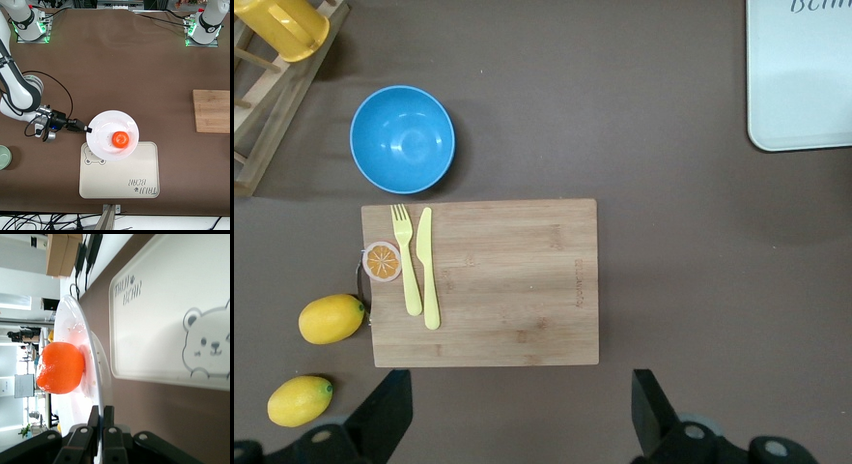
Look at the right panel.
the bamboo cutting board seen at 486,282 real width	32.5 cm.
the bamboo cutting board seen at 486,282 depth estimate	53.2 cm.
